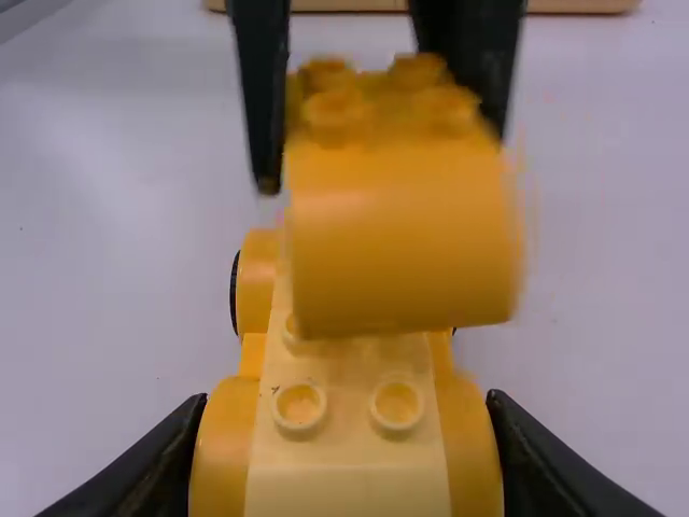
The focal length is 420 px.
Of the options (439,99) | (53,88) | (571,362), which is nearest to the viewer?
(439,99)

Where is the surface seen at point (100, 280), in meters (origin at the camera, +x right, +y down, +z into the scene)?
(-0.084, 0.006, 0.144)

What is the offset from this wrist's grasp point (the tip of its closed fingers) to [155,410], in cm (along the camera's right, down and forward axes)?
(-5.1, 0.4, 1.7)

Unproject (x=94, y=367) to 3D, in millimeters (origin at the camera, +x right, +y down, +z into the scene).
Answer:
(-73, 30, 121)

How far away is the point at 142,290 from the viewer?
0.141m

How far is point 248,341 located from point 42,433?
0.201 feet

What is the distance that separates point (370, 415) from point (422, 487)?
0.014 metres

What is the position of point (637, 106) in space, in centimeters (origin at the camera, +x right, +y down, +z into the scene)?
(15.7, -8.5, 22.4)

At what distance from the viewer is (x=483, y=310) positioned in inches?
2.39

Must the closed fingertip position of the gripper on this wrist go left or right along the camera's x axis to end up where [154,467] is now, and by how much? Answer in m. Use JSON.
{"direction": "left", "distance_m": 0.031}

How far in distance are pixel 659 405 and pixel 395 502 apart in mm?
88

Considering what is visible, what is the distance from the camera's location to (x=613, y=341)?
12.5 cm

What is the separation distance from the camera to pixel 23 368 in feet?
0.396

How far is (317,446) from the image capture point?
6.9 centimetres

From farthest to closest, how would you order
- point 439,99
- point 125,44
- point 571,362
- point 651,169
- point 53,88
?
point 125,44, point 53,88, point 651,169, point 571,362, point 439,99

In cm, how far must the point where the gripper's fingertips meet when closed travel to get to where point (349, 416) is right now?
2.5

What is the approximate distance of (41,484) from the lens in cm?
10.0

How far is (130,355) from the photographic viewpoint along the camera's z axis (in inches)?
4.86

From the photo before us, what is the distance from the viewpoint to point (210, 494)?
6.9cm

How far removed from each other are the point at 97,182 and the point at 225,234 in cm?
7.2

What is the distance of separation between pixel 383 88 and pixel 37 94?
26.1 centimetres

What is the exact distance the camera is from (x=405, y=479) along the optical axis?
0.067 meters

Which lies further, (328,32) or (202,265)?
(328,32)

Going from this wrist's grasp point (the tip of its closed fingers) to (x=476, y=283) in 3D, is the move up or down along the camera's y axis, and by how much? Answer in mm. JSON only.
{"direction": "up", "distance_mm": 32}

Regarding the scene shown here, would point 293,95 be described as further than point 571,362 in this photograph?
No

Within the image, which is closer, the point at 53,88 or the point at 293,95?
the point at 293,95
